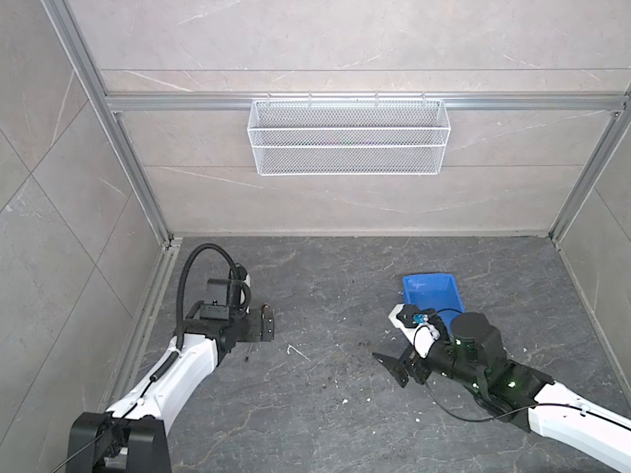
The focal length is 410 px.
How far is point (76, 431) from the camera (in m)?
0.431
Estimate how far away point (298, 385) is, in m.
0.934
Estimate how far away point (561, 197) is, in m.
1.170
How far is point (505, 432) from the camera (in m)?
0.869
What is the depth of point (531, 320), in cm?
105.1
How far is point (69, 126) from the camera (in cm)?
84.7
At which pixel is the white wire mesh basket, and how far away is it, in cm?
(376, 142), 90.1 cm
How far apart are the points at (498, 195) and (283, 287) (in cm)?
65.6
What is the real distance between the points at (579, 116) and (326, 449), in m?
0.963
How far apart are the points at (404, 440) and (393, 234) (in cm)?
60.6
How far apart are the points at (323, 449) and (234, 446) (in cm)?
18.4
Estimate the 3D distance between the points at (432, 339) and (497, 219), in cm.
69.8
